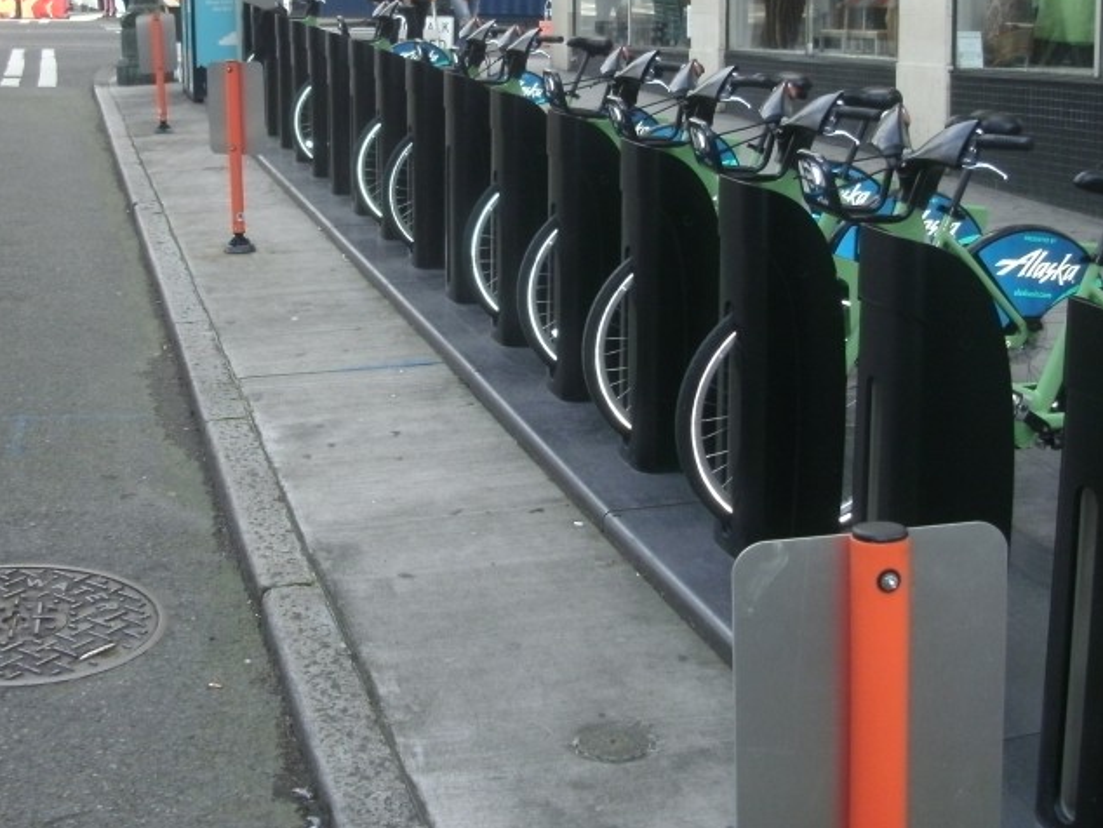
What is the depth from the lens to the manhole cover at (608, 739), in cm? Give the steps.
Opposite edges: (571, 741), (654, 745)
Actual span across the line of sight ≈ 18.8 cm
Span in the image = √((654 - 571)² + (745 - 741)²) = 83 px
Focal length ≈ 1880 px
Distance = focal length × actual span / span in the image = 1880 × 18.8 / 83 = 425.8 cm
